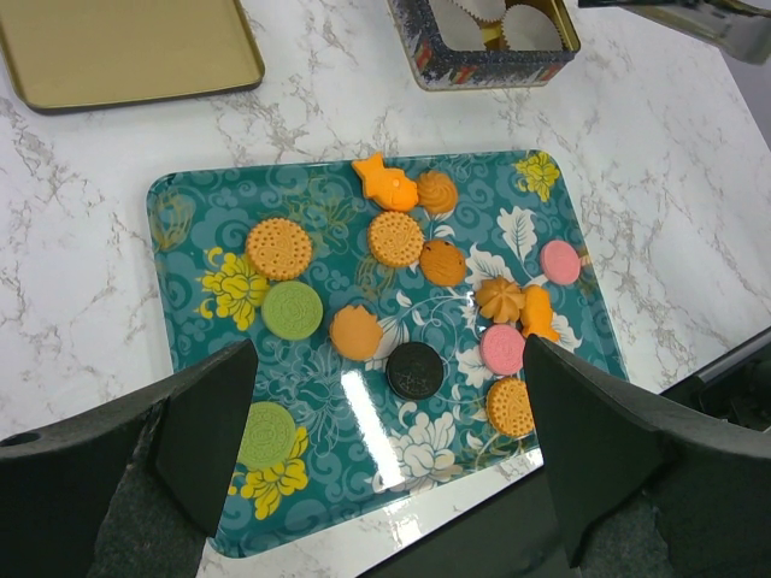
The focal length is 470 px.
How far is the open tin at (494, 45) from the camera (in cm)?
48.8
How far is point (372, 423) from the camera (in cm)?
35.5
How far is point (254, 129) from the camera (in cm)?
38.4
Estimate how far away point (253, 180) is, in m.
0.367
